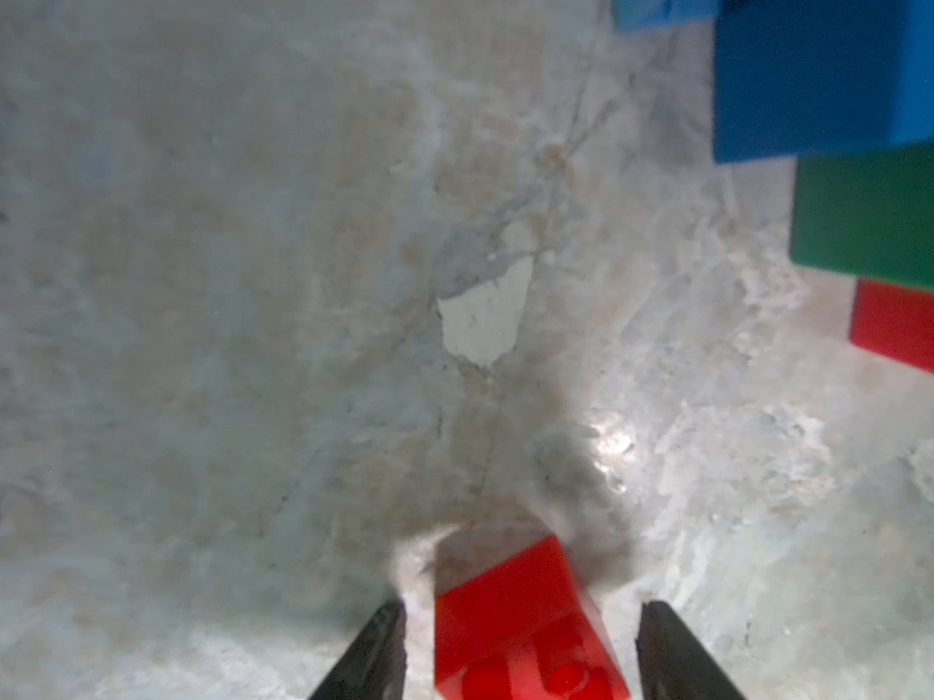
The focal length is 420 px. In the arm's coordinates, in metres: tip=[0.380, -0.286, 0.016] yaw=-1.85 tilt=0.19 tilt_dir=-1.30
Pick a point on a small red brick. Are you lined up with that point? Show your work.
Small red brick: at (525, 650)
Spot straight below the gripper: (521, 616)
Error right in the picture ≈ -0.002 m
Error up in the picture ≈ 0.006 m (measured in the arm's xy plane; from this camera angle, the point appears below the landing spot)
Picture right, in the arm's axes = (cos(yaw), sin(yaw)) = (cos(-1.85), sin(-1.85)) = (-0.276, -0.961)
Picture up, in the arm's axes = (-sin(yaw), cos(yaw)) = (0.961, -0.276)
Move = error right × picture right + error up × picture up = -0.002 × (-0.276, -0.961) + 0.006 × (0.961, -0.276) = (0.006, 0.000) m
New position = tip + move = (0.380, -0.286) + (0.006, 0.000) = (0.386, -0.286) m
Length of the move = √(0.006² + 0.000²) = 0.006 m
Lined up (within 0.02 m)? 0.006 < 0.02, so yes
